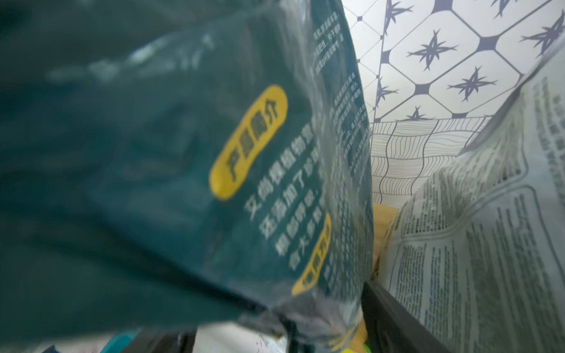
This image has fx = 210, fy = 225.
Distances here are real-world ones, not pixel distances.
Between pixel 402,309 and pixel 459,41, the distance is 15.3 inches.
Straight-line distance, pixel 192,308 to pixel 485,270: 6.2 inches.
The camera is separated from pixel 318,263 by 3.0 inches.
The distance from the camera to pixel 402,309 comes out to 3.0 inches.
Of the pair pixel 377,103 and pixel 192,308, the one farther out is pixel 377,103.
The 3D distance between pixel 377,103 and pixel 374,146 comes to 3.7 inches.
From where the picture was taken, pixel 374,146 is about 17.8 inches away.
